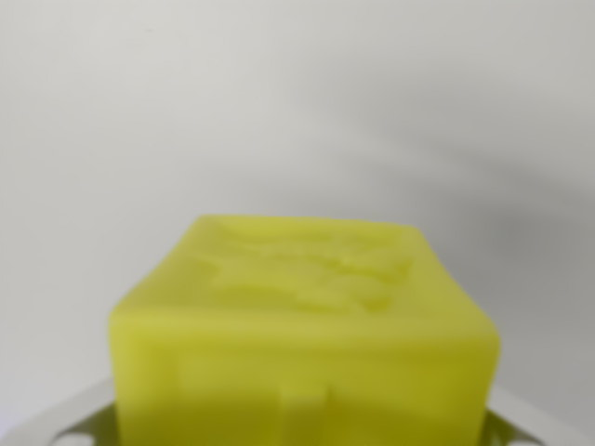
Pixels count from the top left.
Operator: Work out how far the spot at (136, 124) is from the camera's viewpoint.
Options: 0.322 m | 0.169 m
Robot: 0.322 m
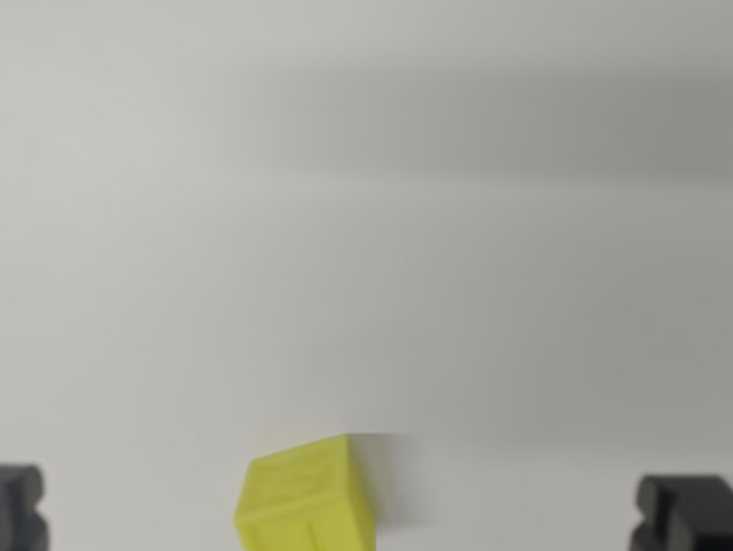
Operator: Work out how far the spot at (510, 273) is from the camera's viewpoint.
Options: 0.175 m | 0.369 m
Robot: 0.369 m
